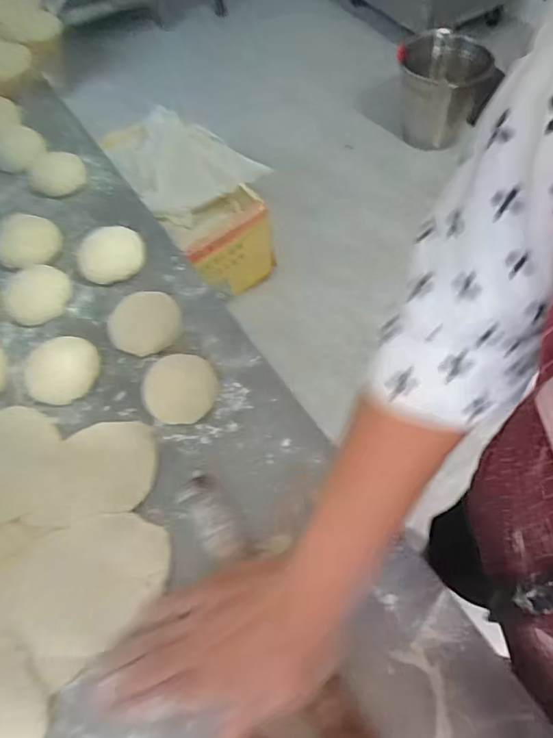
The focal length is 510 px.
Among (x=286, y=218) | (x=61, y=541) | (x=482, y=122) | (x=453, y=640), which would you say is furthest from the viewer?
(x=482, y=122)

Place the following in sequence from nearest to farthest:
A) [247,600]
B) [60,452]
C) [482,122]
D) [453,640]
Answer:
[247,600]
[453,640]
[60,452]
[482,122]

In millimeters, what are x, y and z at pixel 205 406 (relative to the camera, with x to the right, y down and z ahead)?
(-64, 34, 457)

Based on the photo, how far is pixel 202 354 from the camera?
1.632 ft

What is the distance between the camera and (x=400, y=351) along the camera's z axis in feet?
0.935

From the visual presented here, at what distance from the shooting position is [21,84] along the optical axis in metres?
0.728

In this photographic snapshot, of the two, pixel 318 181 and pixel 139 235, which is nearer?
pixel 139 235

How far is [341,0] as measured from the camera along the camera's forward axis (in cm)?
238.8

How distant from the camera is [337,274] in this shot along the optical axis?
158.2cm

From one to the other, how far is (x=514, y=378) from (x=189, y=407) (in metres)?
0.274

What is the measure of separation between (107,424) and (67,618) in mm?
159

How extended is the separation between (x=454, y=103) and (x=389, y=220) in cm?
46.0

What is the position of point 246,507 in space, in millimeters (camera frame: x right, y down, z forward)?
(-24, 113, 416)

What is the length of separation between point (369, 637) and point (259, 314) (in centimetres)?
117.0

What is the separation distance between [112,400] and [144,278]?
0.141 metres

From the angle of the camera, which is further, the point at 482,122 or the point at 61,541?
the point at 482,122

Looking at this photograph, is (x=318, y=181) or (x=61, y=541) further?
(x=318, y=181)

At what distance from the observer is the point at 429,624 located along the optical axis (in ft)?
1.196

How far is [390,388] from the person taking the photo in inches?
11.22

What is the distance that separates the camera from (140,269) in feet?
1.795

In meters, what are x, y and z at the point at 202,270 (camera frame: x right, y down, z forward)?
(-0.205, -0.273, 1.415)

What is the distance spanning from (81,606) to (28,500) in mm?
97

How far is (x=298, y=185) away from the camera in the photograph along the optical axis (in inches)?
63.86
